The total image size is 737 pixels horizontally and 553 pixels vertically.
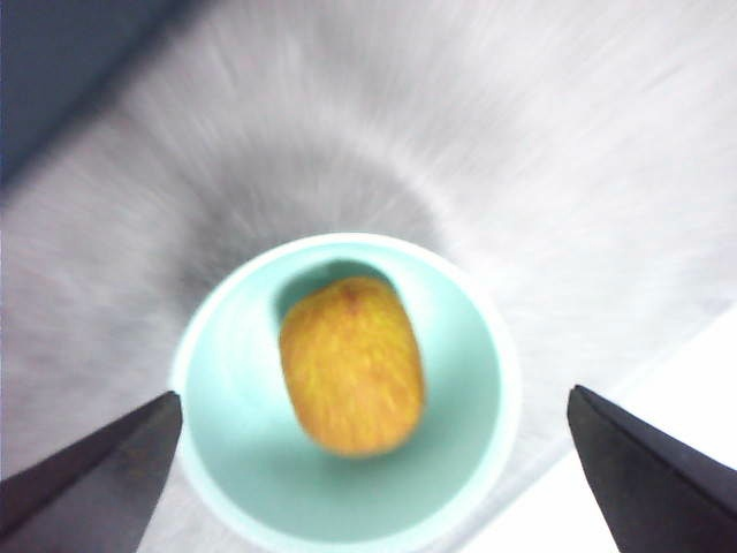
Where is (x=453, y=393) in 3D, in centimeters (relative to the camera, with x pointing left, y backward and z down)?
(-3.2, -22.2, 4.9)

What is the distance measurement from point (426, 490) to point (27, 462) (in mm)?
182

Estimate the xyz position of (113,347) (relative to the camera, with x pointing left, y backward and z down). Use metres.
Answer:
(0.118, -0.234, 0.031)

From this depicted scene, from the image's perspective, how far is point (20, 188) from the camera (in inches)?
8.62

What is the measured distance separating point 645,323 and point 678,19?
0.135 metres

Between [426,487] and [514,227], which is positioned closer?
[426,487]

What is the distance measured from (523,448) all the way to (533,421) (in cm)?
1.5

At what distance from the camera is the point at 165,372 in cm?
23.8

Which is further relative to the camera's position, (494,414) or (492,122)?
(492,122)

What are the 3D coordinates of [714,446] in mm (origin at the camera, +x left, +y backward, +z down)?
(-169, -262, 85)

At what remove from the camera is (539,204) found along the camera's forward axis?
9.32 inches

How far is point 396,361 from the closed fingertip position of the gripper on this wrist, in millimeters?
80

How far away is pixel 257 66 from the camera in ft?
0.713

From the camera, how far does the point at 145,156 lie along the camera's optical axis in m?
0.221

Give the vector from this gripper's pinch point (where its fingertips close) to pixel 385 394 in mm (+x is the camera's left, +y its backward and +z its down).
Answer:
(-2, -78, 16)

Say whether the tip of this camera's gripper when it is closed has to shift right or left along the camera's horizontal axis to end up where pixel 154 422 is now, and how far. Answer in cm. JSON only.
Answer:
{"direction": "left", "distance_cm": 4.7}

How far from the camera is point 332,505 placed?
0.215m

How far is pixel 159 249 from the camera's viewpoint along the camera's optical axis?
229mm

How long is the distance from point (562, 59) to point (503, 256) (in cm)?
8.8

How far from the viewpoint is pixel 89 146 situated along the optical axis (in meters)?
0.219

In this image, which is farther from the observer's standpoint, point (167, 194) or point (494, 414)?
point (167, 194)

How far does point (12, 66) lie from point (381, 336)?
0.597 ft

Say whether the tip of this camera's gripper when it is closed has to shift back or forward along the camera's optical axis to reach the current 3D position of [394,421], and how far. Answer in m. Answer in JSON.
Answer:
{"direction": "forward", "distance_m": 0.082}

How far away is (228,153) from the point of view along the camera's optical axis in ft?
0.733

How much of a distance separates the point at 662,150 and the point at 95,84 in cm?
24.3
